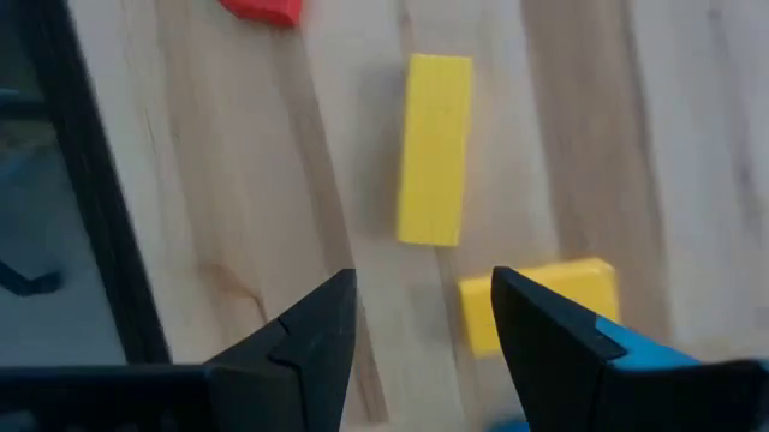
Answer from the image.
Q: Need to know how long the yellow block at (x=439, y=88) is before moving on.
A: That's around 7.1 centimetres.
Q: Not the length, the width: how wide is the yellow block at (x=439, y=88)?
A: Around 2.3 centimetres across.
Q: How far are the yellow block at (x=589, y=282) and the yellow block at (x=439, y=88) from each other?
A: I'd say 9.9 centimetres.
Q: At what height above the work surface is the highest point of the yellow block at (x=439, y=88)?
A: Its top is 1.5 centimetres up.
